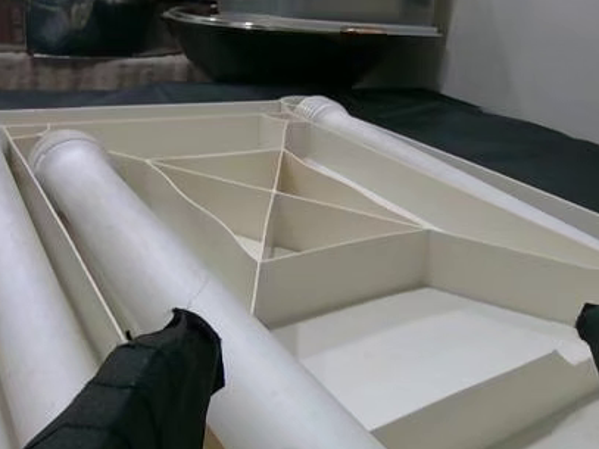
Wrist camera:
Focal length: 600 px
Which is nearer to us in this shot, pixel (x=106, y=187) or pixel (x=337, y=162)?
pixel (x=106, y=187)

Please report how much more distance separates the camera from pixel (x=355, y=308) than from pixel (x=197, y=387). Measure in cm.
21.5 cm

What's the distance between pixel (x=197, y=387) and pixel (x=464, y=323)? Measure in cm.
22.9 cm

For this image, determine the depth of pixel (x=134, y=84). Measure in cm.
111.9 cm

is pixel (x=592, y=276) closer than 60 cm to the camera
yes

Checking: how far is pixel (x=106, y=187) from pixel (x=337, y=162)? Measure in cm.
24.2 cm

